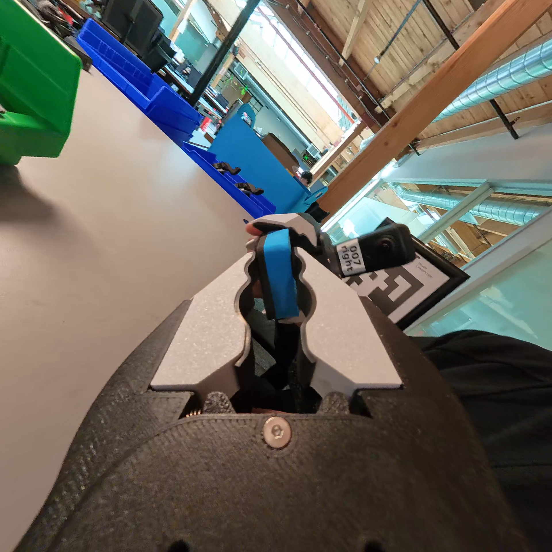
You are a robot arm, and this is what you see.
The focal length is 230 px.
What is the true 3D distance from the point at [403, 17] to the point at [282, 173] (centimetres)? 436.1
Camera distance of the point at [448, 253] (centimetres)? 415.3
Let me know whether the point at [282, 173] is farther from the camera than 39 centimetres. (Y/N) Y
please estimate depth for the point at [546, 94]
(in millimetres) 2497
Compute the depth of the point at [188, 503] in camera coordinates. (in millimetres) 41
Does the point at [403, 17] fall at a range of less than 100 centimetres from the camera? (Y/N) N
